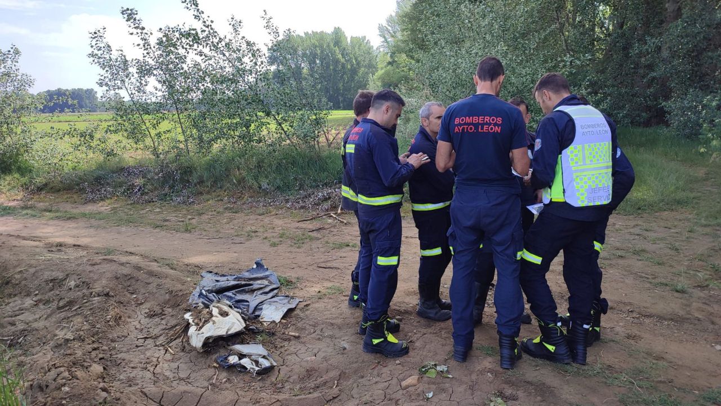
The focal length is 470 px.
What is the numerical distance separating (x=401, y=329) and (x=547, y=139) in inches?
86.6

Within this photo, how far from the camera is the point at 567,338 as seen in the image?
3.88 metres

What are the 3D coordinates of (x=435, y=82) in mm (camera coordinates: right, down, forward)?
(1920, -3070, 11914)

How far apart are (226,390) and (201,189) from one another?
8563 mm

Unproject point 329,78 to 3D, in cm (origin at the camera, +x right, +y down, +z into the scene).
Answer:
(-433, -1751, 6581)

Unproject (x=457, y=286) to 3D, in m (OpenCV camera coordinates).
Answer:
(0.79, 0.68, 3.80)

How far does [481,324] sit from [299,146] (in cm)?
811

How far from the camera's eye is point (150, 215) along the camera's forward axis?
10.1 meters

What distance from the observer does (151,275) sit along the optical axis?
18.9 ft

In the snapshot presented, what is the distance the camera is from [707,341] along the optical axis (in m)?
4.27

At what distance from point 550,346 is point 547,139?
1662 millimetres

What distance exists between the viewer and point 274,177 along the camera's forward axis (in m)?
11.0

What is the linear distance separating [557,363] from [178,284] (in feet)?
13.5

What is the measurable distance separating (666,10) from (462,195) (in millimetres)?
13514

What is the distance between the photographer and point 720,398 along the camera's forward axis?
131 inches

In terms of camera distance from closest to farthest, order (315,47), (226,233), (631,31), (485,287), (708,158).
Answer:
1. (485,287)
2. (226,233)
3. (708,158)
4. (631,31)
5. (315,47)

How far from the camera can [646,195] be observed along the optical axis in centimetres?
900

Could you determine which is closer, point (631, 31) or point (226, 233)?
point (226, 233)

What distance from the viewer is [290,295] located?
17.8ft

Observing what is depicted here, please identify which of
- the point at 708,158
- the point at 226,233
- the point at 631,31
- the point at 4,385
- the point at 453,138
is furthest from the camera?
the point at 631,31

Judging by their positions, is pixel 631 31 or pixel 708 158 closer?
pixel 708 158

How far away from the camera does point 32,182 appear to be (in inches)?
509

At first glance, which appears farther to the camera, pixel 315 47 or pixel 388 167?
pixel 315 47
